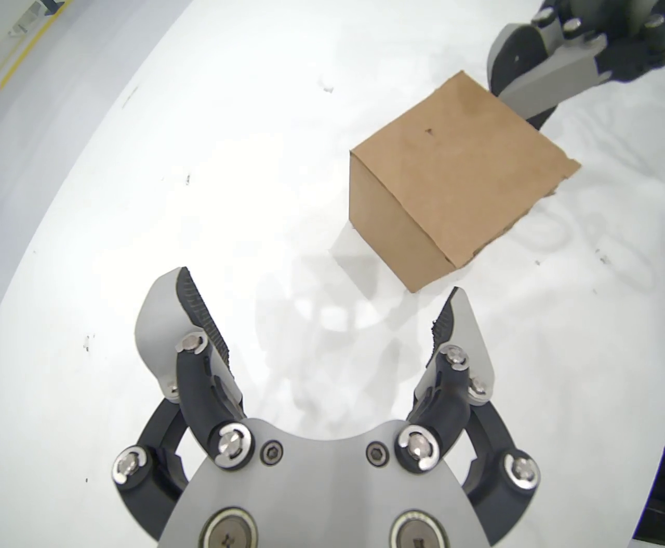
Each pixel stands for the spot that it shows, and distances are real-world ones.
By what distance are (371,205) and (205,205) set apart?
15.5cm

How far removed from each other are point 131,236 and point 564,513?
40.8cm

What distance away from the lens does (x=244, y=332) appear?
7.66 inches

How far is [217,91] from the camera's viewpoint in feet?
0.812

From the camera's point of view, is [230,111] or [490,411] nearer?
[490,411]

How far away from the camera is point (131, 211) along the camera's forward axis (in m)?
0.228

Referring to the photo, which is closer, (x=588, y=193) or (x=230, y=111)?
(x=588, y=193)

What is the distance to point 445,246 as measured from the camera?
0.112m

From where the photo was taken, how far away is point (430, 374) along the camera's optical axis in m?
0.081

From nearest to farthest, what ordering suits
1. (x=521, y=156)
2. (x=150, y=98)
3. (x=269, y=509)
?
(x=269, y=509) < (x=521, y=156) < (x=150, y=98)

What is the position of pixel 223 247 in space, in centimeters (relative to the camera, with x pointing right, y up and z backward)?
(-8.5, 2.8, -21.1)

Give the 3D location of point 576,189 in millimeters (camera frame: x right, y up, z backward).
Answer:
(210, 76, -191)

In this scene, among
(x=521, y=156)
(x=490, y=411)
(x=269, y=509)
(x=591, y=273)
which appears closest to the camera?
(x=269, y=509)

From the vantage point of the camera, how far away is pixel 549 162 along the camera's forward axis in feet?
0.367

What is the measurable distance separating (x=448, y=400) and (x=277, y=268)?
6.25 inches

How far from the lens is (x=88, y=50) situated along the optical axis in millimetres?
1264

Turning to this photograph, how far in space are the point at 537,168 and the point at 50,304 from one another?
0.382 metres

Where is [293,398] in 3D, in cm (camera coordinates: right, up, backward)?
(-2.2, -8.7, -18.1)

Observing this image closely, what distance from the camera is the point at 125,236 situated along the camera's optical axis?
0.223 m

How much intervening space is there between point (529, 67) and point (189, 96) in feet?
0.965

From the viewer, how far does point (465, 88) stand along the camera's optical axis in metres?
0.126

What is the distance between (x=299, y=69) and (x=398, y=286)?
0.782ft

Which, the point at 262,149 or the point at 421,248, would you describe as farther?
the point at 262,149
